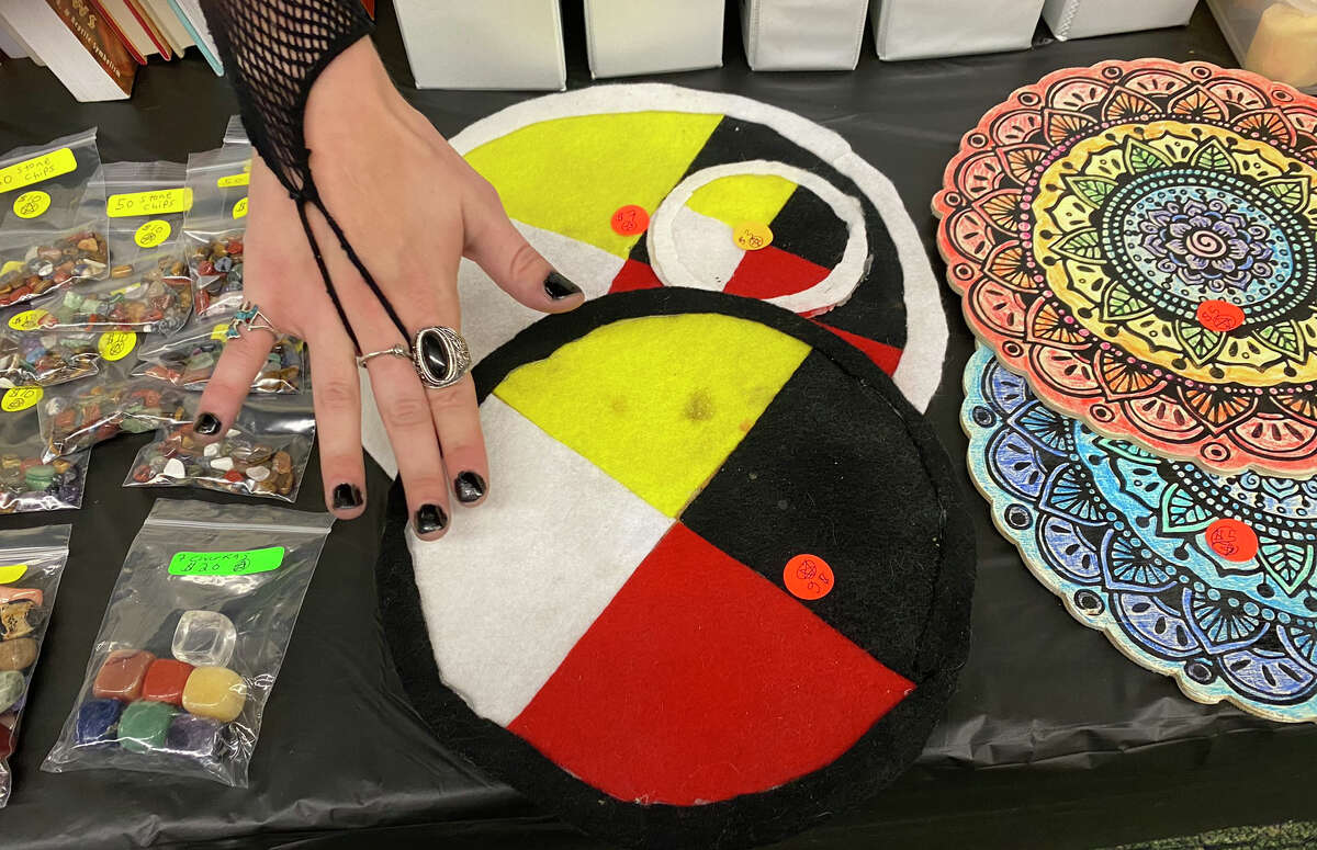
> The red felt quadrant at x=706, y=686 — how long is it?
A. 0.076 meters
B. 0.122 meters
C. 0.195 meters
B
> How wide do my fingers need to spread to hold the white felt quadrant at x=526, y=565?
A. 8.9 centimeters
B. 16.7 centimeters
A
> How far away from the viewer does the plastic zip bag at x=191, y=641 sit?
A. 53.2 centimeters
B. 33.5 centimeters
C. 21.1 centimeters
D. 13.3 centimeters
B
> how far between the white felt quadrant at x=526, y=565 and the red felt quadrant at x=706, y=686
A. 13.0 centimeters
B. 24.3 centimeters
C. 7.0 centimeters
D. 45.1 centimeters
C
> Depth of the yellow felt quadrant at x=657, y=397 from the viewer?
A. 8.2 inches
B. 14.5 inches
B
